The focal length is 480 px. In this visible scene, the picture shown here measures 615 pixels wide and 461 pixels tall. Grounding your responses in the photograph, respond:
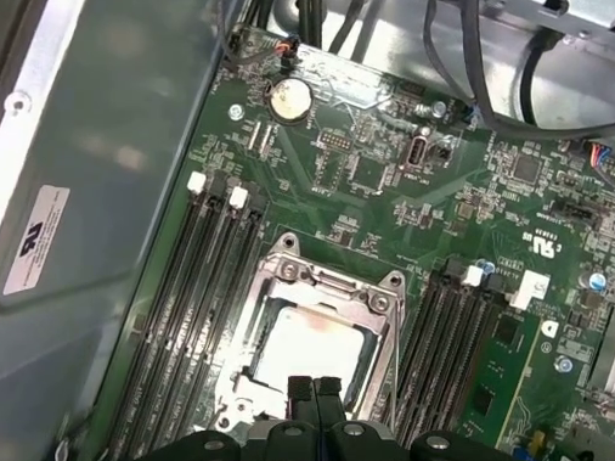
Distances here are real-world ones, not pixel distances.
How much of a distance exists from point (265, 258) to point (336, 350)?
55mm

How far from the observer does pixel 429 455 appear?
10.7 centimetres

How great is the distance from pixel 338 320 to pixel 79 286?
0.12 meters

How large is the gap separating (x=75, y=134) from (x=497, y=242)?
199 mm

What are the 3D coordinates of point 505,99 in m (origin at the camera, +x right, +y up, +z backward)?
(0.104, 0.069, -0.256)

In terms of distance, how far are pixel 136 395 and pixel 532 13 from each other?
23.5 centimetres

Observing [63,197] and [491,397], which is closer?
[63,197]

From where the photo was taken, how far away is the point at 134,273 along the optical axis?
0.756 feet

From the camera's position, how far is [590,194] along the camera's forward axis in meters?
0.25

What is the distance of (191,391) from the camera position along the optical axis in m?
0.23

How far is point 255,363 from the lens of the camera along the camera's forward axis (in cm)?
23.4

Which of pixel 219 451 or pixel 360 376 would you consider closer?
pixel 219 451

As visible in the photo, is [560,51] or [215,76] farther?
[560,51]

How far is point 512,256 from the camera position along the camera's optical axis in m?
0.24

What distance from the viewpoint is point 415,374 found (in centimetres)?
24.0

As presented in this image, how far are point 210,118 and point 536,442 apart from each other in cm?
22.2

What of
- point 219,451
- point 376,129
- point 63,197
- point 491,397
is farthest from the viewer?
point 376,129

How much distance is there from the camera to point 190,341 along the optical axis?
235mm

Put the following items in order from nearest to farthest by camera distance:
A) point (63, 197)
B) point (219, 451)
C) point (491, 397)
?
1. point (219, 451)
2. point (63, 197)
3. point (491, 397)

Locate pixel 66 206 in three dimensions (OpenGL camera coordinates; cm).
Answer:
(-7.0, 0.7, -13.5)

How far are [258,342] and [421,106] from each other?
141mm

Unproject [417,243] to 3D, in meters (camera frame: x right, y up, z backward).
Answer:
(0.054, -0.006, -0.242)

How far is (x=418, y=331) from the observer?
9.37 inches
